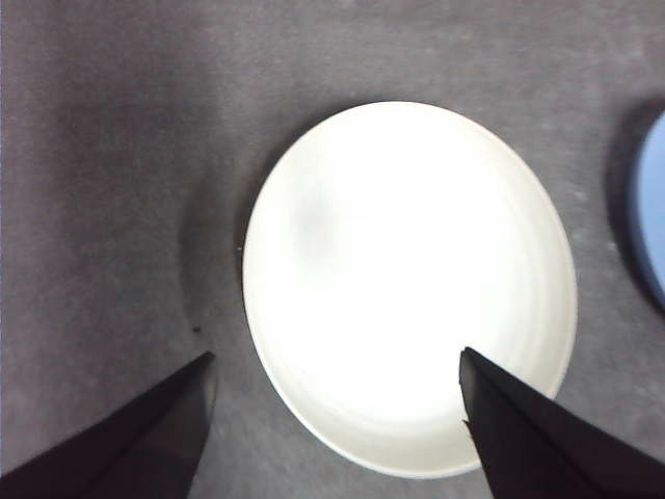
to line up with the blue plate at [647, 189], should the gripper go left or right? Right
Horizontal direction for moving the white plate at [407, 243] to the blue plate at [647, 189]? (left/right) Right
